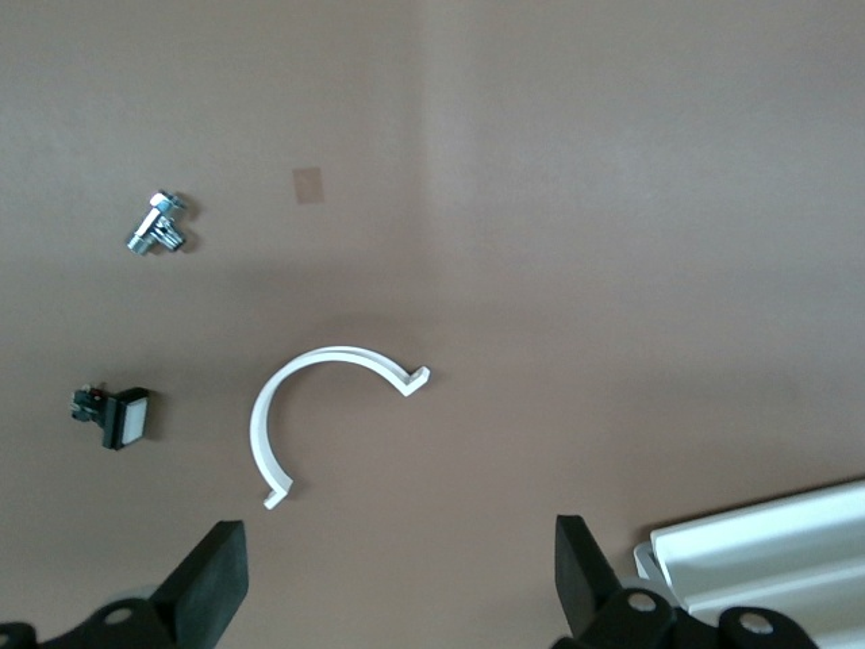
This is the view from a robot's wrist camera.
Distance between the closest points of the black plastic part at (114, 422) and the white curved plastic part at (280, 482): 0.099 m
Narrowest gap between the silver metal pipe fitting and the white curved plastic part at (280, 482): 0.135 m
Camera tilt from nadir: 12°
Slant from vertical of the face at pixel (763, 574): 24°
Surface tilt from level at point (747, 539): 1°
